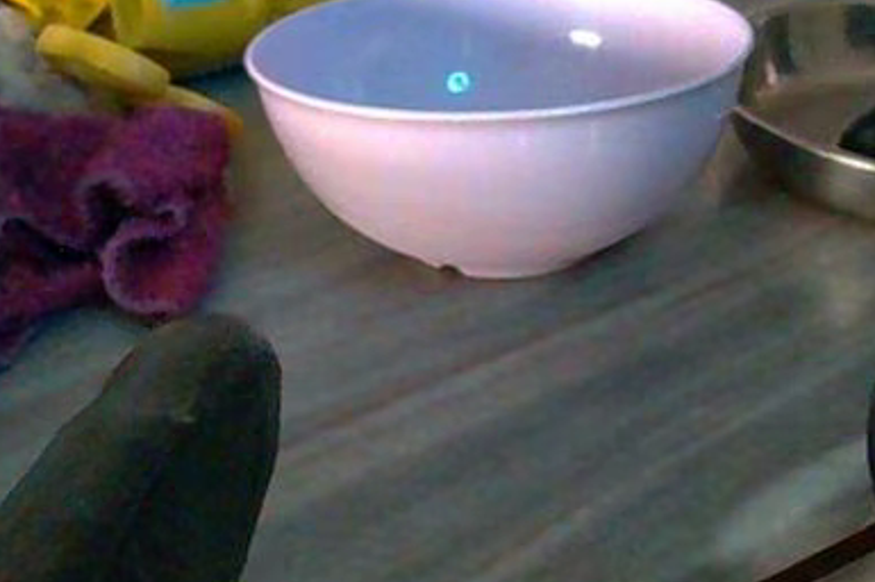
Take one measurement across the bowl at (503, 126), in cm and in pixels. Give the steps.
Real size ≈ 11.3 cm
Edge pixels: (276, 136), (728, 117)
Apparent size = sqrt((728 - 276)^2 + (136 - 117)^2) = 452 px
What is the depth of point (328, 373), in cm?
21.5
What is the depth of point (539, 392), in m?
0.207
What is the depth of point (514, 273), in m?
0.246
